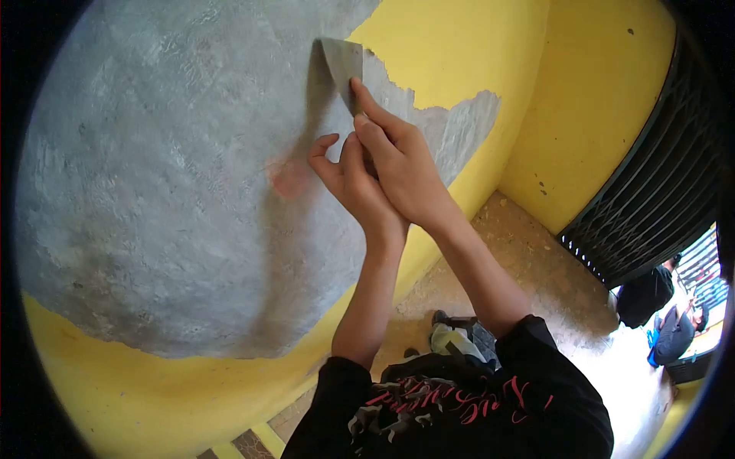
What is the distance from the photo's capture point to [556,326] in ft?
3.948

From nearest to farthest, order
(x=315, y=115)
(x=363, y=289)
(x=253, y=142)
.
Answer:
1. (x=253, y=142)
2. (x=315, y=115)
3. (x=363, y=289)

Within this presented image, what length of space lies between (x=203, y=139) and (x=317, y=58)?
13.4cm

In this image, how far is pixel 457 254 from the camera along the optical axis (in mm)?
228

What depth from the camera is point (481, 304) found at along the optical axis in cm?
26.3

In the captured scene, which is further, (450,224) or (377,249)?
(377,249)

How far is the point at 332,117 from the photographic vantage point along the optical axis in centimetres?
26.7

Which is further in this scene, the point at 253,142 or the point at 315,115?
the point at 315,115

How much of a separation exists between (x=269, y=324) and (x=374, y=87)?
483 mm

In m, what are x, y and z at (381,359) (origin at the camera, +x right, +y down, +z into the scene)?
(0.031, 0.865, 1.337)

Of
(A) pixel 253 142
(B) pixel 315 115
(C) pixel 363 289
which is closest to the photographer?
(A) pixel 253 142

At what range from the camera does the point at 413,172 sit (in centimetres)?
19.1

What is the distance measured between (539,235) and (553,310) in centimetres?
61.2

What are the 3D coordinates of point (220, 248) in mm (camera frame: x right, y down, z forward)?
(-188, 28, 237)

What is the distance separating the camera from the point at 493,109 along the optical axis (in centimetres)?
65.7

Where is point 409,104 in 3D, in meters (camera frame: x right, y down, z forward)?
(0.053, -0.196, 0.343)

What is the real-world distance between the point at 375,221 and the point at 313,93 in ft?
0.494

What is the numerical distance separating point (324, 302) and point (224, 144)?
0.478 metres

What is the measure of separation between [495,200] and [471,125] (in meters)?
1.370

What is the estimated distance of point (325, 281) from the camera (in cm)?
50.8

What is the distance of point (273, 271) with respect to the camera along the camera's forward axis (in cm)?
34.7

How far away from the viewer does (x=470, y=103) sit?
50.9 cm
